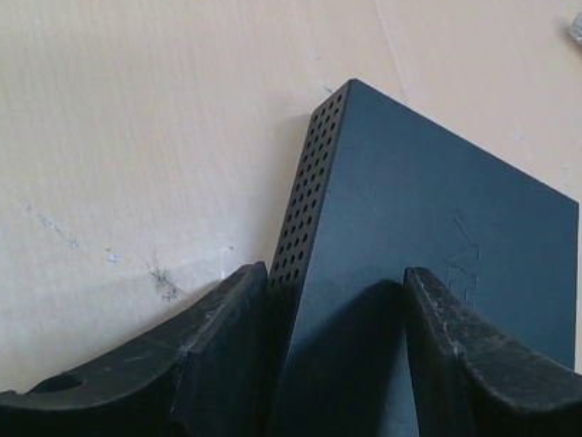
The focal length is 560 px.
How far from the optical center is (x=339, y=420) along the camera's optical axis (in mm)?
133

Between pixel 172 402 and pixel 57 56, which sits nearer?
pixel 172 402

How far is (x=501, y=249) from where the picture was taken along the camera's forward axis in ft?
0.551

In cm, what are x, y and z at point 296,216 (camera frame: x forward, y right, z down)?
(16.0, 0.2, -0.1)

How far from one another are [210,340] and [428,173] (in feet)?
0.295

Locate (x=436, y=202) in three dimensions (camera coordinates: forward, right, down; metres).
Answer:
(0.161, 0.043, -0.005)

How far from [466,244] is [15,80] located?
129mm

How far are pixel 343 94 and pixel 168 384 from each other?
0.345ft

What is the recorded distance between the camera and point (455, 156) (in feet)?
0.555

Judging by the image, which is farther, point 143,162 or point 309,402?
point 143,162

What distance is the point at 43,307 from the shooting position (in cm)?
13.6

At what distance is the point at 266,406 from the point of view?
0.129 metres

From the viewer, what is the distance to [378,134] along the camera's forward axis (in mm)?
160

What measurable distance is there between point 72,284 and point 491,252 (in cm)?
11.6

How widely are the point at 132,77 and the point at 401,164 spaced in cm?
7.9

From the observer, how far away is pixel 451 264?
0.158 meters

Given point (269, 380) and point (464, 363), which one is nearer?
point (464, 363)

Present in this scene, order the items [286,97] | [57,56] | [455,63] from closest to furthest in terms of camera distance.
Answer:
[57,56] → [286,97] → [455,63]

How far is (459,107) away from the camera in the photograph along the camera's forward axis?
0.700ft

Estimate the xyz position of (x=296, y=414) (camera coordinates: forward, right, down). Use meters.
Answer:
(0.129, 0.002, 0.045)

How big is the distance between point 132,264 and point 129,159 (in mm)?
29

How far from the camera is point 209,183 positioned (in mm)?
162

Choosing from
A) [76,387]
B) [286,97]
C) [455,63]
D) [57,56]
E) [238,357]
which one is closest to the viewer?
[76,387]
